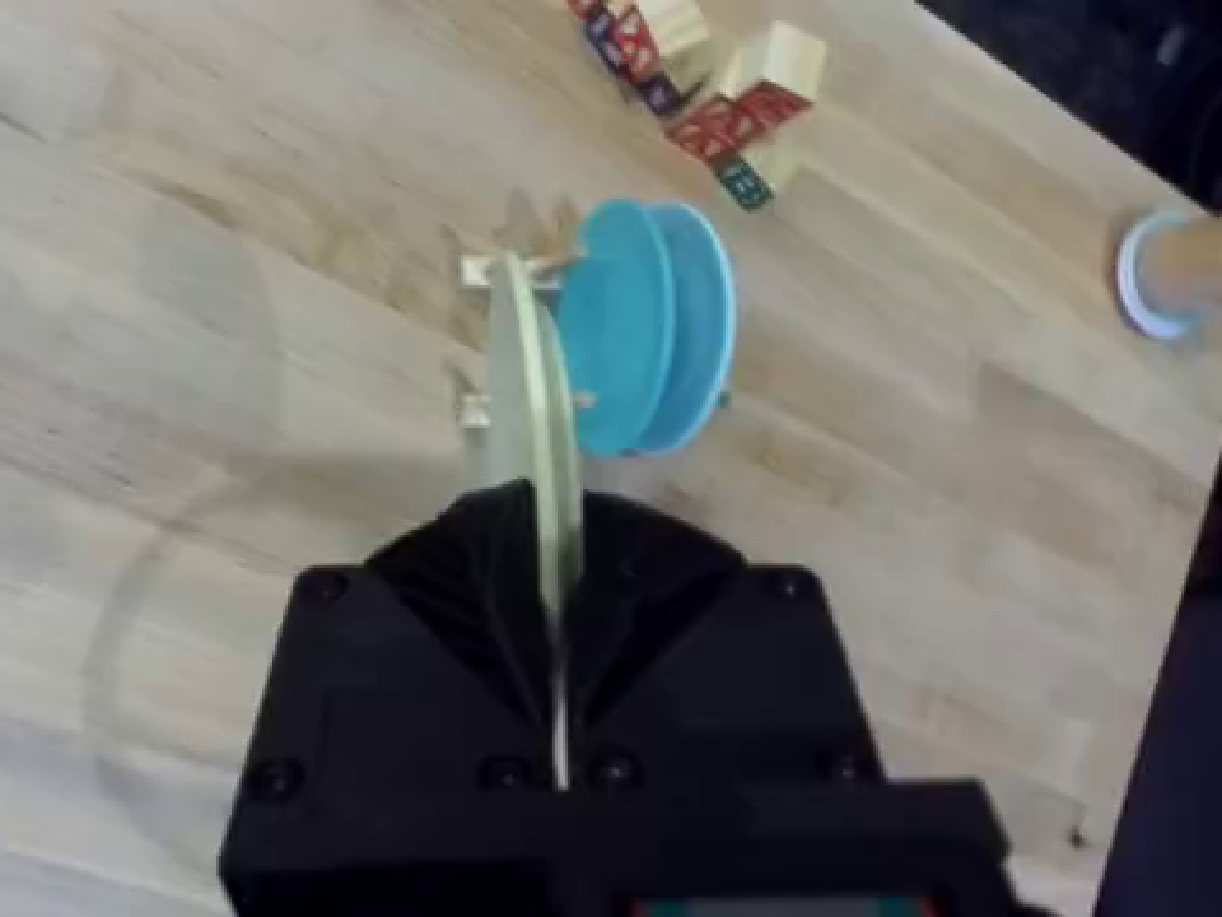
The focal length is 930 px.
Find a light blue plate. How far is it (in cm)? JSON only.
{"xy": [703, 281], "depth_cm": 38.6}
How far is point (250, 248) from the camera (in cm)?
43.1
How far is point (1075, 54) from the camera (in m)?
1.698
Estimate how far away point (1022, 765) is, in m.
0.572
